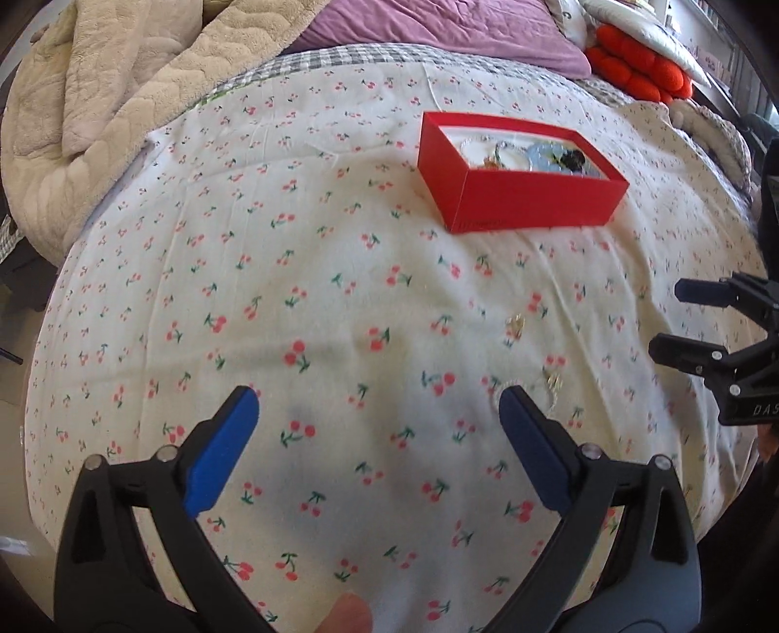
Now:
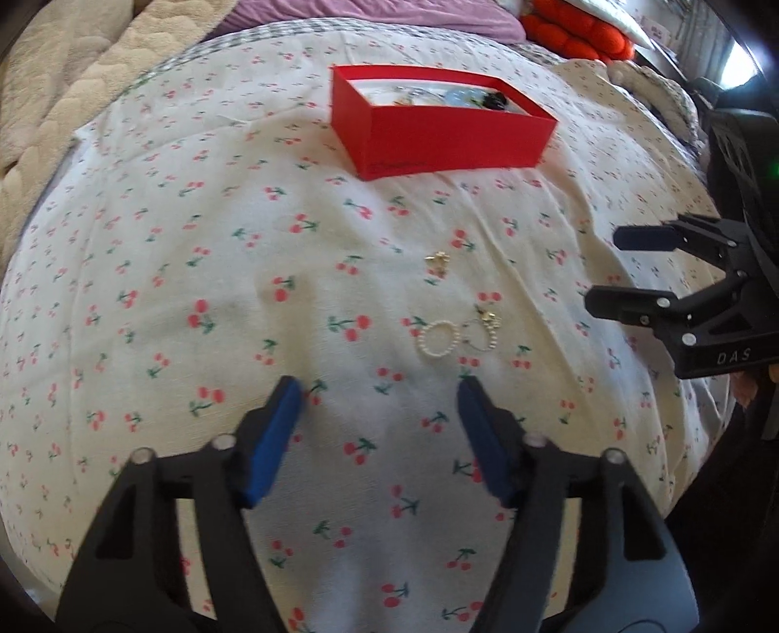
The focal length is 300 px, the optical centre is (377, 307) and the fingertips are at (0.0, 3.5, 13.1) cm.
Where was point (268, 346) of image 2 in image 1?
[360, 392]
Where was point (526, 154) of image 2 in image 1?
[598, 215]
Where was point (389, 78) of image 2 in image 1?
[476, 126]
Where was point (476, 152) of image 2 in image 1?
[555, 212]
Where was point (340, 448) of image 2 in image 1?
[418, 487]
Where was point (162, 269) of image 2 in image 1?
[254, 301]
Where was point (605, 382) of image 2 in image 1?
[641, 445]
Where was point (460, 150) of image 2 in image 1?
[540, 210]
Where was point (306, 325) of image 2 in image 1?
[398, 378]
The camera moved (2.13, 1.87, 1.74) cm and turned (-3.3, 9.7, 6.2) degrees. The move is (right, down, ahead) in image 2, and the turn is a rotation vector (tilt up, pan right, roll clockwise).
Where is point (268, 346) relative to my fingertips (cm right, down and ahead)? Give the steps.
In image 1: (360, 392)
Lens distortion: too large to triangulate
Estimated depth: about 13.0 cm
Right of the camera: about -5.0 cm
Down from the camera: about 1.8 cm
From the fingertips = (right, down, depth) - fingertips = (-5.0, 1.8, 13.0) - (0.0, 3.5, 13.1) = (-5.0, -1.7, -0.1) cm
Would closing now pinch that exact spot? maybe
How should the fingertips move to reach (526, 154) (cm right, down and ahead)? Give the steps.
In image 1: (598, 215)
Lens distortion: too large to triangulate
Estimated depth: about 21.4 cm
Right of the camera: about 13.0 cm
Down from the camera: about -13.3 cm
From the fingertips = (right, down, depth) - fingertips = (13.0, -13.3, 21.4) - (0.0, 3.5, 13.1) = (13.0, -16.8, 8.3) cm
Would closing now pinch that exact spot? no
